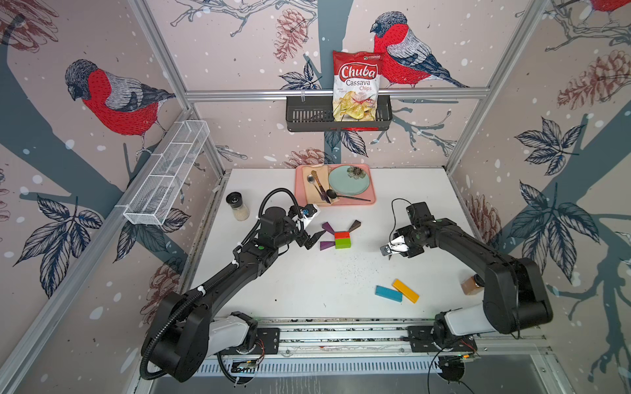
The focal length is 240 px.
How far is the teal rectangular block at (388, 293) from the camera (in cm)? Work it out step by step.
Real size ≈ 9.3 cm
Endpoints: (375, 289), (401, 297)
Size in pixels = sqrt((401 - 375)^2 + (297 - 289)^2) = 27 px
Distance from the camera = focal length * real size / size in pixels = 240 * 9.3 / 27 = 82.7 cm
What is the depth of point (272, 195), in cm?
62.0
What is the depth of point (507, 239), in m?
0.893
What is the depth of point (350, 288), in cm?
85.4
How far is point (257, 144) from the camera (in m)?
1.155
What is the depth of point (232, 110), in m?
1.025
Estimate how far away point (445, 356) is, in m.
0.724
